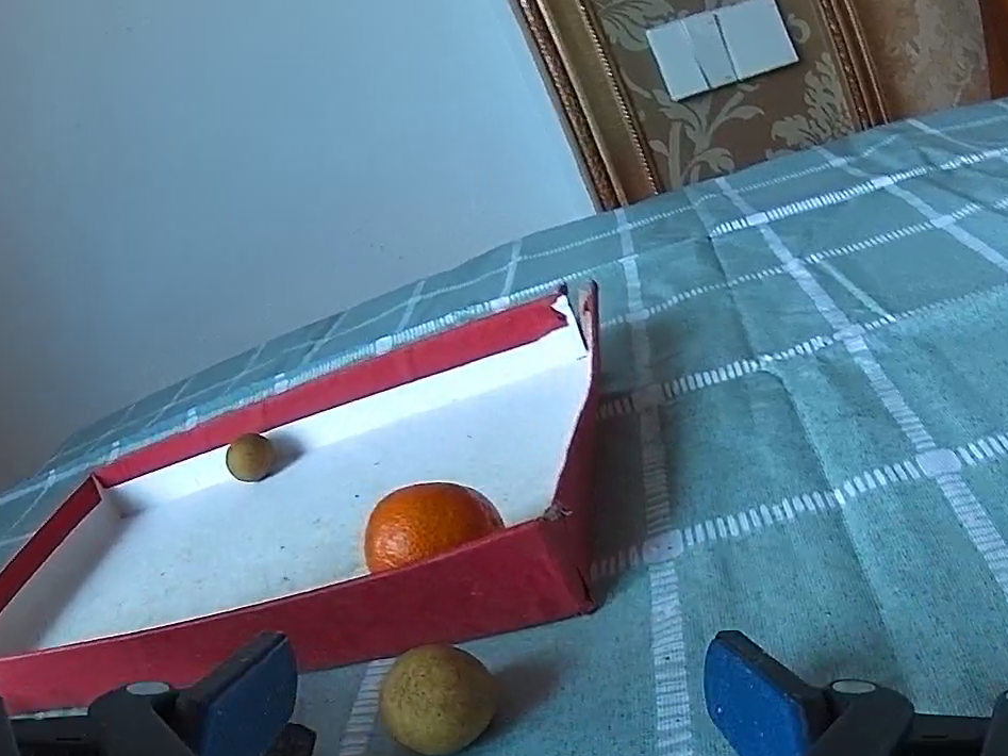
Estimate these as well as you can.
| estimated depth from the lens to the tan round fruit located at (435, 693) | 19 centimetres |
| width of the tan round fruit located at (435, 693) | 3 centimetres |
